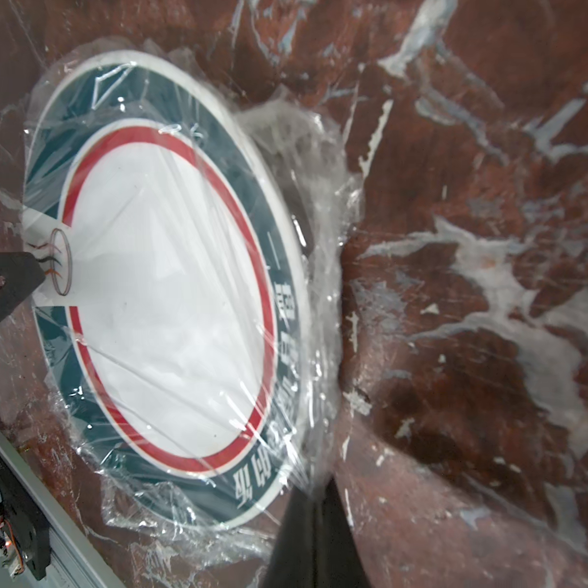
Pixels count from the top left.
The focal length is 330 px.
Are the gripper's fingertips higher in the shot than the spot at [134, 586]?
Yes.

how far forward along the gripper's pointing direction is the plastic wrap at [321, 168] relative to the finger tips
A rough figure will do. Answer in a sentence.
The plastic wrap at [321, 168] is 5 cm ahead.

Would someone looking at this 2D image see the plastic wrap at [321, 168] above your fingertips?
Yes.

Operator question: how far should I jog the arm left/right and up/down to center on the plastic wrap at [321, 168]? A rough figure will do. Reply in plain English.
Needs 0 cm to the right and 7 cm up to point at the plastic wrap at [321, 168].

